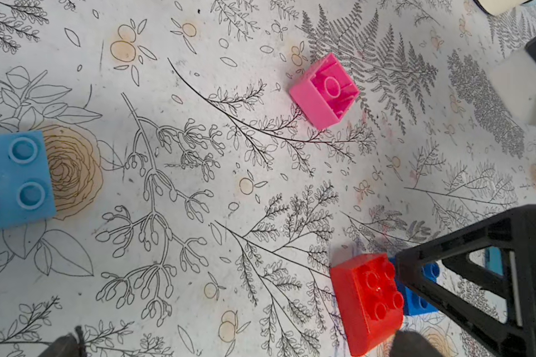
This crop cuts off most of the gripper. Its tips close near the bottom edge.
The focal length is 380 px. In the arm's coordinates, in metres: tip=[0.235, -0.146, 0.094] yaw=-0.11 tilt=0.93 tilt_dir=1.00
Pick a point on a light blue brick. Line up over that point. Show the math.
Light blue brick: pixel (0, 181)
Where the gripper would land: (132, 317)
Error right in the picture ~ -0.058 m
Error up in the picture ~ 0.047 m
Picture right, in the arm's axes = (cos(yaw), sin(yaw)) = (cos(-0.11), sin(-0.11)) = (0.994, -0.110)
Picture up, in the arm's axes = (-sin(yaw), cos(yaw)) = (0.110, 0.994)
Move = error right * picture right + error up * picture up = -0.058 * (0.994, -0.110) + 0.047 * (0.110, 0.994) = (-0.052, 0.053) m
New position = tip + move = (0.235, -0.146) + (-0.052, 0.053) = (0.183, -0.093) m
Length of the move = sqrt((-0.052)**2 + 0.053**2) = 0.074 m
Lined up before the move (within 0.02 m)? 0.074 >= 0.02, so no
